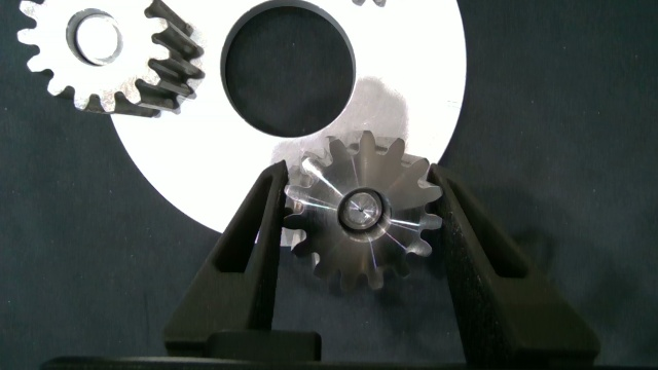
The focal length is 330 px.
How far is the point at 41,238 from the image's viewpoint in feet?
0.429

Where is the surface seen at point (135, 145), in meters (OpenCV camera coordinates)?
(-0.072, -0.015, 0.124)

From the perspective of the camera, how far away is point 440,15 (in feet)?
0.410

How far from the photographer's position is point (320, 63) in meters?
0.130

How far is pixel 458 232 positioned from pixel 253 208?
5.9 centimetres

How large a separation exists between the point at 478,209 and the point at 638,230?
0.114 meters

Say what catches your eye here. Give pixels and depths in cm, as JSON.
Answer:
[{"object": "larger gear", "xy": [362, 214], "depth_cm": 10.6}]

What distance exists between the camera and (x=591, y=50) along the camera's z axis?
0.139 m

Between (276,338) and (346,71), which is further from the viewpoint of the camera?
(346,71)

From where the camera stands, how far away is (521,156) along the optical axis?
143 mm

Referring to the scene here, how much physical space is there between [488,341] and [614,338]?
137 millimetres

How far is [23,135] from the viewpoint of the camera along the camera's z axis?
125mm

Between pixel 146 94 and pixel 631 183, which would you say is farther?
pixel 631 183

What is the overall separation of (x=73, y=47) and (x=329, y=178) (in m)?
0.083

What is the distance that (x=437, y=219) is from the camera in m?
0.104

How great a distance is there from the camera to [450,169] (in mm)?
141

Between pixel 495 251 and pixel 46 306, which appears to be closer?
pixel 495 251

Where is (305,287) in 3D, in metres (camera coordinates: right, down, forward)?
(-0.010, 0.044, 0.143)
